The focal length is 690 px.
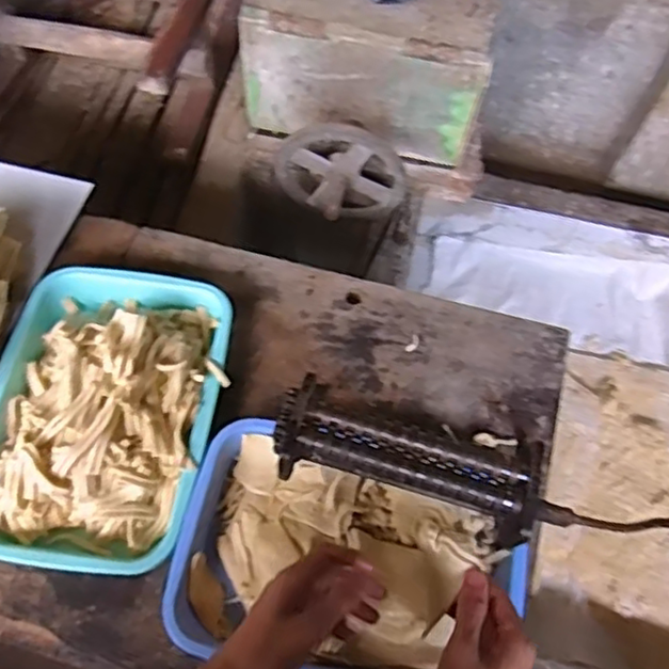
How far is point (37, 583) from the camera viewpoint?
658mm

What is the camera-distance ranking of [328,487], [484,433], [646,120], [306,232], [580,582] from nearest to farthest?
[328,487] < [484,433] < [306,232] < [580,582] < [646,120]

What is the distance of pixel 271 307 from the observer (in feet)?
2.638

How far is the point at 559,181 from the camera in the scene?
6.754ft

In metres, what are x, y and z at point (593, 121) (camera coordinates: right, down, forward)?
(0.724, -0.595, 1.916)

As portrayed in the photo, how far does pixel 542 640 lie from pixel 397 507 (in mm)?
984

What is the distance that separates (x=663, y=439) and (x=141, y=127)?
4.342 ft

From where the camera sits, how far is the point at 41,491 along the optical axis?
64.4 cm

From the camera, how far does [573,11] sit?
5.441 ft

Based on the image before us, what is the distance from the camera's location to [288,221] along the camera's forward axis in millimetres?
1241

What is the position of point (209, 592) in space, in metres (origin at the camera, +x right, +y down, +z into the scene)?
(-0.115, 0.239, 0.645)

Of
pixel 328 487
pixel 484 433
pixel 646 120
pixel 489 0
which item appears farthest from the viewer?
pixel 646 120

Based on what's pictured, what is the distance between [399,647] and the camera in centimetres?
63.3

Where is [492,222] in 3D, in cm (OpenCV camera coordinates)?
(40.6, -28.8, 176.9)

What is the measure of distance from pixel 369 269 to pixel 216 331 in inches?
23.09

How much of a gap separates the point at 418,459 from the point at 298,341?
334mm

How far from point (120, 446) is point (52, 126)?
1000 millimetres

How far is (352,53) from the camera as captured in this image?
3.176 feet

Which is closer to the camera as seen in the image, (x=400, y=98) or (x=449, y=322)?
(x=449, y=322)

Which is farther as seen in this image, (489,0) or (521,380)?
(489,0)

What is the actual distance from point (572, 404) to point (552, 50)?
0.913 metres

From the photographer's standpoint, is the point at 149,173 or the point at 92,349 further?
the point at 149,173

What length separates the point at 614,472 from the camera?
154.3 centimetres
